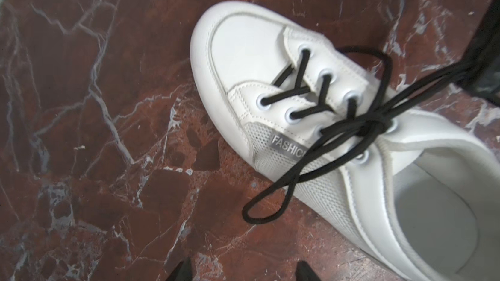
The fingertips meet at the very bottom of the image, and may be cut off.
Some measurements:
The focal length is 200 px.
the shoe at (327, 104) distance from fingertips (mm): 94
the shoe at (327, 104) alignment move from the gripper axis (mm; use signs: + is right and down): (48, -62)
